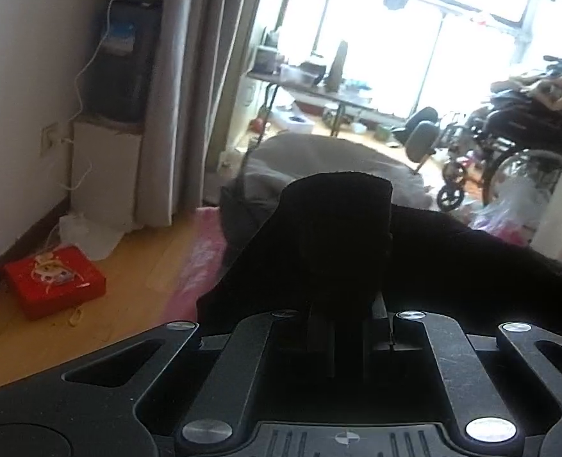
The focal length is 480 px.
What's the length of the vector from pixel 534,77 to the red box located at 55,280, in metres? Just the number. 1.996
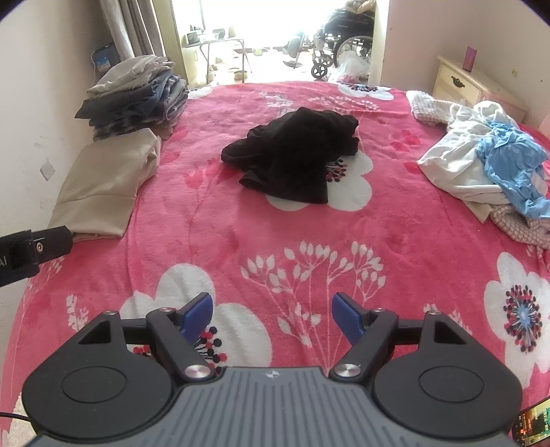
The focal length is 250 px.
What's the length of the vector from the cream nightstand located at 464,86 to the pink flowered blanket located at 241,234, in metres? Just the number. 1.390
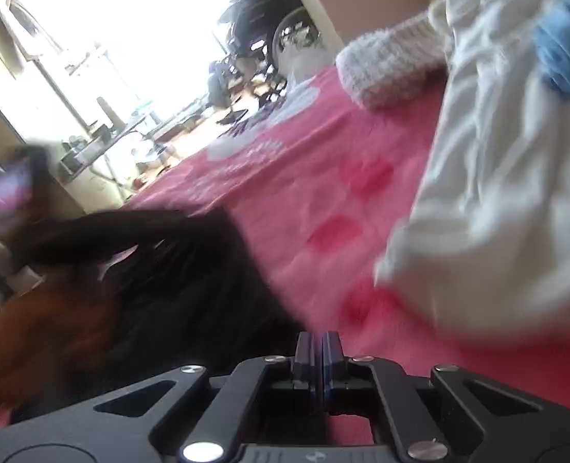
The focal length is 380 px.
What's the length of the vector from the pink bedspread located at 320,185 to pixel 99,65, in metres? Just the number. 2.487
